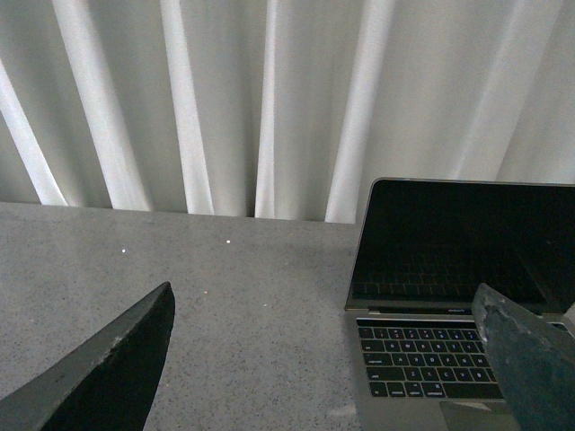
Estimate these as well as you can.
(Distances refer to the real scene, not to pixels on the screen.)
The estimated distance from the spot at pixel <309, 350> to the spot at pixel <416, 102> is 0.403 m.
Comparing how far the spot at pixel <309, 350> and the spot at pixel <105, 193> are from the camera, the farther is the spot at pixel <105, 193>.
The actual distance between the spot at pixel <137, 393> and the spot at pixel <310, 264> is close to 0.490 m.
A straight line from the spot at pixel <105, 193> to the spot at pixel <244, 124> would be 0.314 m long.
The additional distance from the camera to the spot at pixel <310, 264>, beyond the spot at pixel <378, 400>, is 0.195 m.
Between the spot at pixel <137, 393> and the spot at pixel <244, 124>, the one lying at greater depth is the spot at pixel <244, 124>.
